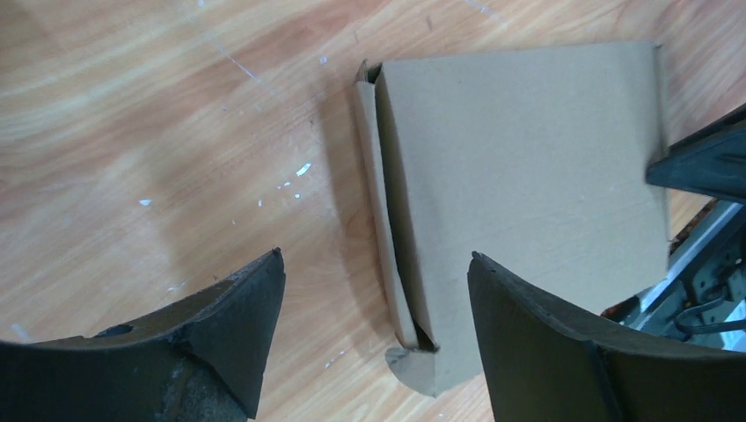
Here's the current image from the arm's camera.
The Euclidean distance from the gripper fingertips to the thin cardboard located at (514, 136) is 10.8 centimetres.
